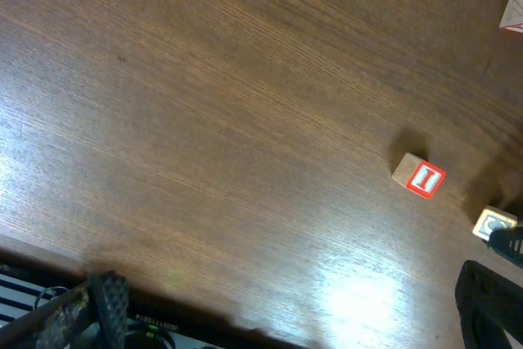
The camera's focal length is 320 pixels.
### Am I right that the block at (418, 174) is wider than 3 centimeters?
Yes.

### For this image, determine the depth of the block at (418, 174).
Around 293 millimeters.

